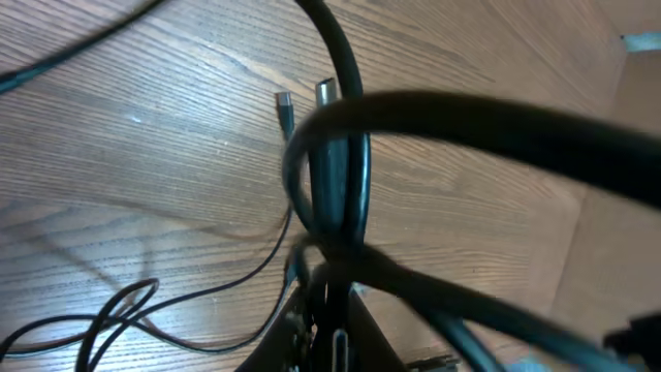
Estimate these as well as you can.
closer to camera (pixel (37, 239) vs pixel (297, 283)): pixel (37, 239)
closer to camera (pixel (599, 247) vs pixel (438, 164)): pixel (438, 164)
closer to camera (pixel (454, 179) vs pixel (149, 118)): pixel (149, 118)
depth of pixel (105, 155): 10.7 in
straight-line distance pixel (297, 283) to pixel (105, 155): 9.4 in
